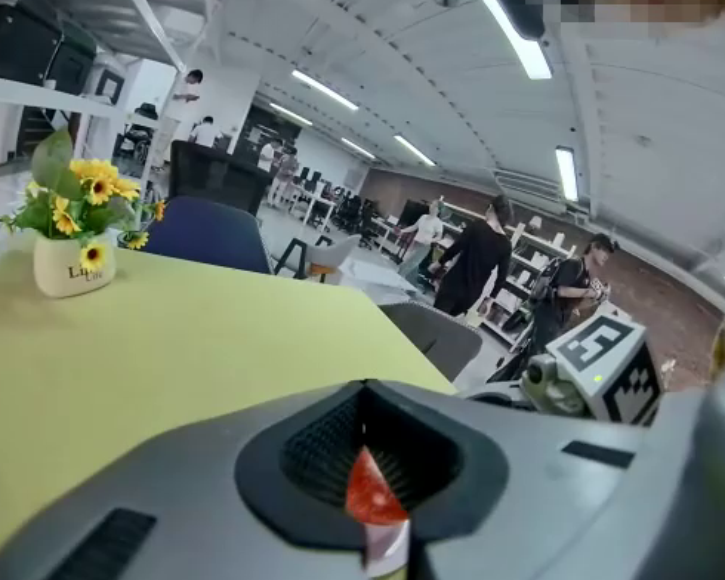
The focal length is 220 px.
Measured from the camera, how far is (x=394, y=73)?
2.17 metres

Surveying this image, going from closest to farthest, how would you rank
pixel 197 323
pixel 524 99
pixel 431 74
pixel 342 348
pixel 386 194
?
pixel 197 323 < pixel 342 348 < pixel 524 99 < pixel 431 74 < pixel 386 194

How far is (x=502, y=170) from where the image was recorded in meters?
3.37

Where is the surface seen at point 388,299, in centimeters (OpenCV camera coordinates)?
(26.3, 9.9, 225.9)

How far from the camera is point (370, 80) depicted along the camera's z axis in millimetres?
2545

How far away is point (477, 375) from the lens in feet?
7.37

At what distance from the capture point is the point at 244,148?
4.18 metres

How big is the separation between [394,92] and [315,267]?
3178 millimetres

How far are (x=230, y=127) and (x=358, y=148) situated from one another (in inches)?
111.13

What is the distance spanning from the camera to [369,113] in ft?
11.90

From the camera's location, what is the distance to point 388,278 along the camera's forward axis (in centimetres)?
229.2

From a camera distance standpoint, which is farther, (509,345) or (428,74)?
(509,345)

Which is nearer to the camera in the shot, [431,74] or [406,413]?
[406,413]

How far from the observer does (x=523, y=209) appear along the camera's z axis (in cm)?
355.1

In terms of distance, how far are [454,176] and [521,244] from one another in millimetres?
2112

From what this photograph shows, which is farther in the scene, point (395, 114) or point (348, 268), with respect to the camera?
point (395, 114)

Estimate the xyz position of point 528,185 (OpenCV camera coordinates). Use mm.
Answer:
(2904, -1760, 3128)

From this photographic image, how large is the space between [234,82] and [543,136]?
213.40 inches

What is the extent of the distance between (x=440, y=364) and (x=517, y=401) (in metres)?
0.54

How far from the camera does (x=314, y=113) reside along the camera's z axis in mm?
4080

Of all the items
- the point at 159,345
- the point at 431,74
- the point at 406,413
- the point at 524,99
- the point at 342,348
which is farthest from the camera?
the point at 431,74

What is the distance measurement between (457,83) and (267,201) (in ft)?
13.50

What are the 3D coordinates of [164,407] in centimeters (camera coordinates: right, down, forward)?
(-18.3, 11.4, 15.6)
